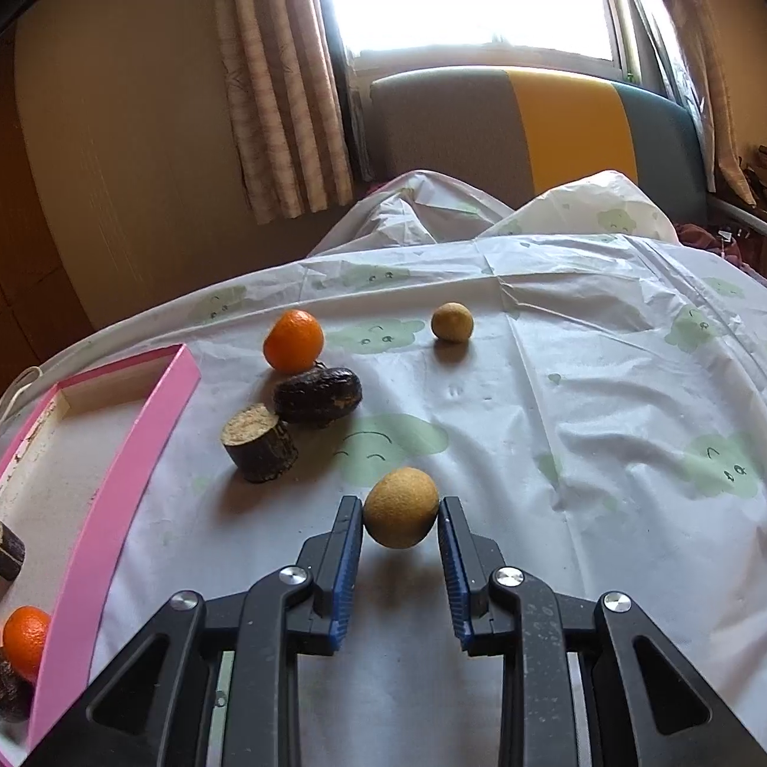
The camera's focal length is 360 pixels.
If a robot correctly reported which side of the dark wrinkled fruit at pixel 320,395 the yellow-brown round fruit at pixel 452,323 is on, what did it report, right or left?
right
If the camera image were flipped horizontally, on which side of the tangerine at pixel 294,342 would the yellow-brown round fruit at pixel 452,323 appear, right or left?
left
